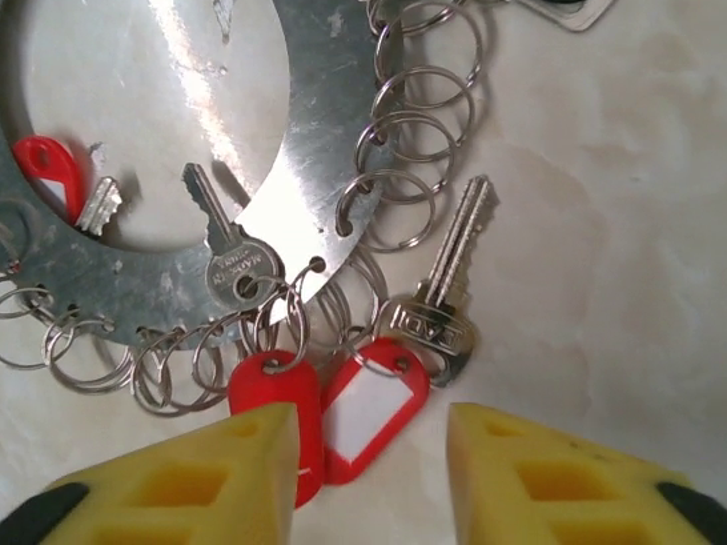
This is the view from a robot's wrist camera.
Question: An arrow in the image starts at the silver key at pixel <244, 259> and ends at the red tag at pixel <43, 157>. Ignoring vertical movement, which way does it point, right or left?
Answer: Left.

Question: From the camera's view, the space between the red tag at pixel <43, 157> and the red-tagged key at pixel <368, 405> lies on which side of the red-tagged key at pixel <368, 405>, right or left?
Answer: Left.

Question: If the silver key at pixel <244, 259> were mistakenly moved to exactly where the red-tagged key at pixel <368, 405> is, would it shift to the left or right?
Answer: Right.

